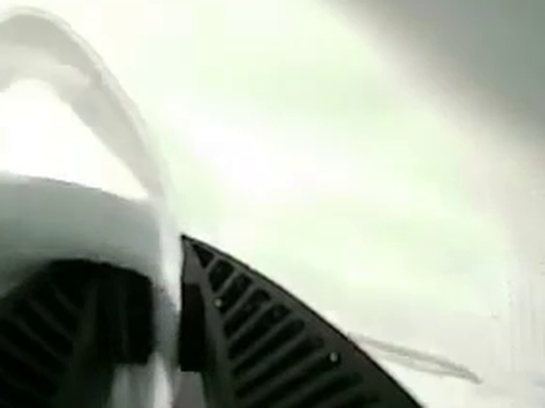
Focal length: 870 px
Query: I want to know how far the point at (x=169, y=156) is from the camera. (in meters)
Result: 0.145
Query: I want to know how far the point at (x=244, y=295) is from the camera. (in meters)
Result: 0.118
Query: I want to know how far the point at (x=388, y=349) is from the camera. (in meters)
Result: 0.154
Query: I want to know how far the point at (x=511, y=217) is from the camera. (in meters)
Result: 0.158
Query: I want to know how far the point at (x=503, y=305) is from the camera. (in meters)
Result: 0.159
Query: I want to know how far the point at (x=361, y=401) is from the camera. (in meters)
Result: 0.097
